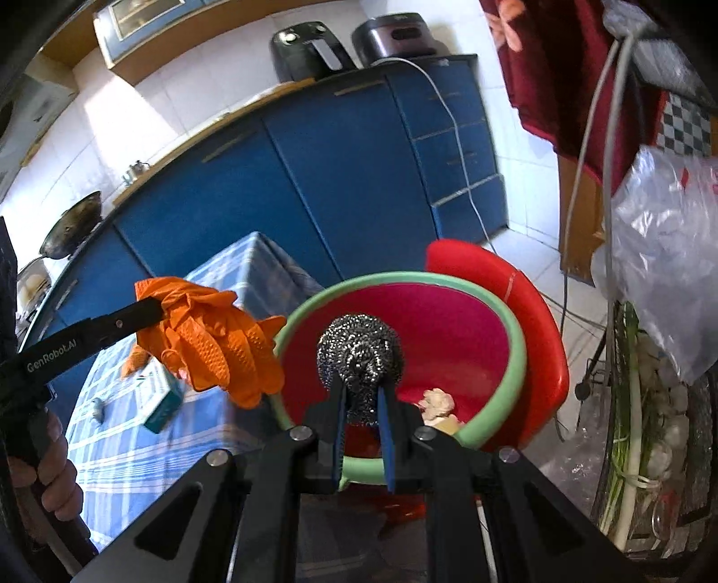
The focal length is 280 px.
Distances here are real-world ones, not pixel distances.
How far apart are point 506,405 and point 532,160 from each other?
3.269 feet

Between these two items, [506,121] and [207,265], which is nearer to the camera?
[207,265]

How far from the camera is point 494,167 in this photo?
901 mm

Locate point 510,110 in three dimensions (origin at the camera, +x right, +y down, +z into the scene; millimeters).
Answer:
(530, -707, 671)

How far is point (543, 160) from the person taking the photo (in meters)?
0.705

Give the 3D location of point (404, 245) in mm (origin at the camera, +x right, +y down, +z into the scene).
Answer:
(152, -224, 911)

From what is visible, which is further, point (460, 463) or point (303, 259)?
point (303, 259)

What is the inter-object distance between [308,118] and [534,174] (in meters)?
0.811

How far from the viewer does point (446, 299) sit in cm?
31.9

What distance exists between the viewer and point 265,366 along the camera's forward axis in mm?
167

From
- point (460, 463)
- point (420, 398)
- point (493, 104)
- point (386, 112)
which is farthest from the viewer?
point (493, 104)

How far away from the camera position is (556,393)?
17.4cm

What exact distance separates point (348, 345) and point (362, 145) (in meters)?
0.726

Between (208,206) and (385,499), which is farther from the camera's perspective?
(208,206)

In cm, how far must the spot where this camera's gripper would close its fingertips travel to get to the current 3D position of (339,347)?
2.2

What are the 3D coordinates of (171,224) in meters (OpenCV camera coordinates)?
(-0.480, -0.221, 0.557)

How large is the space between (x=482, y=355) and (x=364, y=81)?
2.462 ft

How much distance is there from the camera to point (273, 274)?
0.427m

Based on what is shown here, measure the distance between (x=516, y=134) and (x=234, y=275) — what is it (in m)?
1.016

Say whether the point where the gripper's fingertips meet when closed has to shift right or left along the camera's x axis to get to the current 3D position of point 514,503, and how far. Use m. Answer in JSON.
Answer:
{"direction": "right", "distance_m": 0.037}

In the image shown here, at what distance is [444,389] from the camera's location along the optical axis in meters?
0.410

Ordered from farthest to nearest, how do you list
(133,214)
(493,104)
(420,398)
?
(493,104), (133,214), (420,398)

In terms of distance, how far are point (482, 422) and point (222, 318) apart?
7.28 inches

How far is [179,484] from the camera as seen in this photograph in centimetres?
4.9

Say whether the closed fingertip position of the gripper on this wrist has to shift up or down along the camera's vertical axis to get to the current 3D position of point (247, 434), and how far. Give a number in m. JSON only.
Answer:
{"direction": "down", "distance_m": 0.058}

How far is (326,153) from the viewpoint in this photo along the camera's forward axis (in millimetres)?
647

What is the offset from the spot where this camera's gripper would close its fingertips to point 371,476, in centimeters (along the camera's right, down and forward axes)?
(0.7, 7.7, 3.4)
